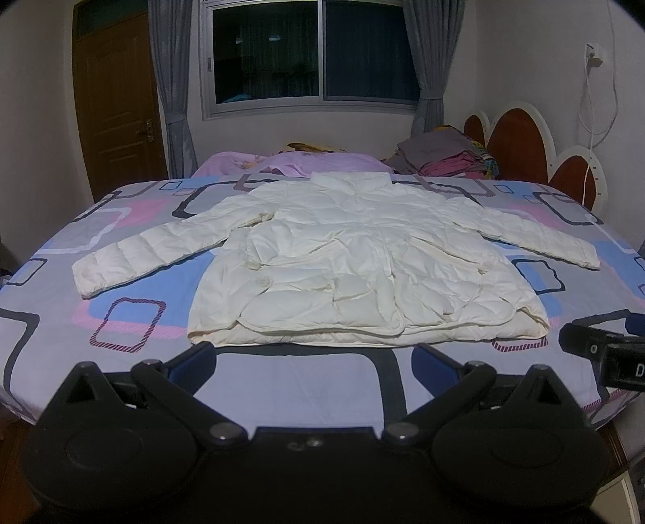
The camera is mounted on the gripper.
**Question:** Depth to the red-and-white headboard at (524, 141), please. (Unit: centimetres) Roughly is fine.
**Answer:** Roughly 131 cm

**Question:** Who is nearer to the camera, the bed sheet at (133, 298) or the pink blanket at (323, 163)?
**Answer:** The bed sheet

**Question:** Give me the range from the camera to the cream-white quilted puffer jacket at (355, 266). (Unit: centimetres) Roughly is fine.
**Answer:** Roughly 44 cm

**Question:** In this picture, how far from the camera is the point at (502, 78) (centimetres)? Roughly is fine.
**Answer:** Roughly 141 cm

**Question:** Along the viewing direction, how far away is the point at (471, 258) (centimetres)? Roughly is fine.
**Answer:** Roughly 49 cm

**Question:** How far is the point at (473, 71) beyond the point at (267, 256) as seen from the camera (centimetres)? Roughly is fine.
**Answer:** Roughly 122 cm

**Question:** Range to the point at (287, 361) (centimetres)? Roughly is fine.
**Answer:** Roughly 33 cm

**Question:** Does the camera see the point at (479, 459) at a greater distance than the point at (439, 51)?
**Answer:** No

